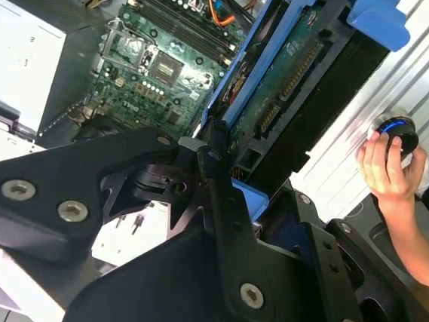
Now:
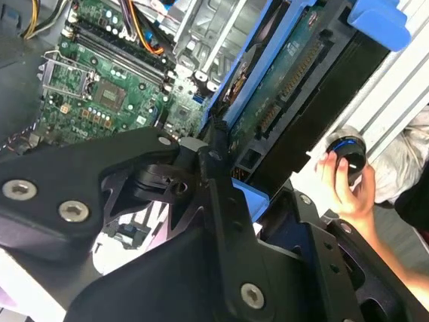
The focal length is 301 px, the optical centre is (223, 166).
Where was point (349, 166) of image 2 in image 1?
[401, 145]
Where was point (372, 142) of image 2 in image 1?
[421, 123]
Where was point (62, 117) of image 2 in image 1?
[115, 91]
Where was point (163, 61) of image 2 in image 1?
[225, 34]
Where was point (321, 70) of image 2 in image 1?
moved
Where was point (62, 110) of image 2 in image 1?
[117, 83]
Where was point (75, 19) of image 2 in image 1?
out of view
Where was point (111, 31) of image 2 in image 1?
[176, 1]
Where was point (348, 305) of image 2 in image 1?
on the gripper
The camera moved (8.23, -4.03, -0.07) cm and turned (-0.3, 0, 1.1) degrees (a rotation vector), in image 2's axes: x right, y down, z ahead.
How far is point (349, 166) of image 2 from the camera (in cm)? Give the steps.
Match in image 1: (401, 145)
Lens distortion: small
Without the rotation = (401, 145) rotated by (0.3, 0, -1.1) degrees = (401, 140)
Parallax in x = 401 - 349 = 52 px
Pixels from centre = 401 - 223 = 178 px
Depth = (focal length * move right - pixels from centre * move ahead) / parallax = (301 * 8.23 - 178 * (-0.07)) / 52 = (2477.23 - (-12.46)) / 52 = 2489.69 / 52 = 47.9 cm
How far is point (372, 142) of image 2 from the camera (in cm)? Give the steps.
Match in image 1: (421, 123)
Lens distortion: small
Without the rotation = (421, 123) rotated by (0.3, 0, -1.1) degrees = (420, 118)
Parallax in x = 420 - 372 = 48 px
Pixels from centre = 420 - 223 = 197 px
Depth = (focal length * move right - pixels from centre * move ahead) / parallax = (301 * 8.23 - 197 * (-0.07)) / 48 = (2477.23 - (-13.79)) / 48 = 2491.02 / 48 = 51.9 cm
